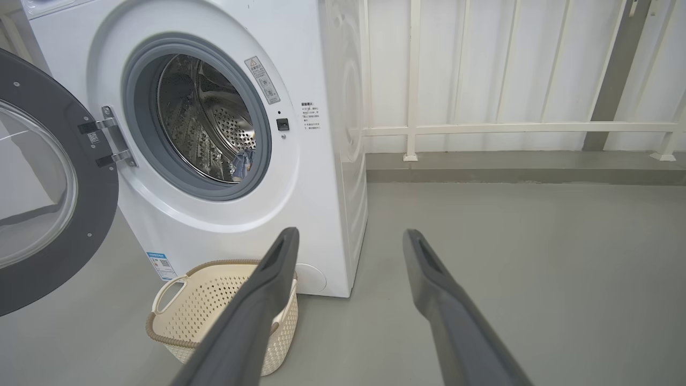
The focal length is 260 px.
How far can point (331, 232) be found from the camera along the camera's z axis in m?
0.534

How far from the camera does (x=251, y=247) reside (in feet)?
1.963

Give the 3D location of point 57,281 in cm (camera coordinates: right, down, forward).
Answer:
(-52.4, 16.5, 45.8)

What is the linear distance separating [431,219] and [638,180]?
2.847 feet

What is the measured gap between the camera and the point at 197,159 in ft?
2.118

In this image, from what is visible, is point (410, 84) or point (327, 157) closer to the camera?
point (327, 157)

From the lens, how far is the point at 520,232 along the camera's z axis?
80.6cm

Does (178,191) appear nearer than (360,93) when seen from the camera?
Yes

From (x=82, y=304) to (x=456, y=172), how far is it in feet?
4.428

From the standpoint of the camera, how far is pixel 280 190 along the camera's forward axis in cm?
52.7

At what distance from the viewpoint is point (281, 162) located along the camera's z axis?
1.642 feet

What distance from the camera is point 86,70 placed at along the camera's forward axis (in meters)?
0.451

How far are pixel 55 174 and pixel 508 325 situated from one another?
89.8 centimetres

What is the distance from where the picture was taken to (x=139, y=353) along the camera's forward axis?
561 mm

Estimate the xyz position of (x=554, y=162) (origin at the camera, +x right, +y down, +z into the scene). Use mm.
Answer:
(894, -125, 1091)

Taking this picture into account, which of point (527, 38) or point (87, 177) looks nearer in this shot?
point (87, 177)

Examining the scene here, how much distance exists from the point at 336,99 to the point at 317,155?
0.353ft
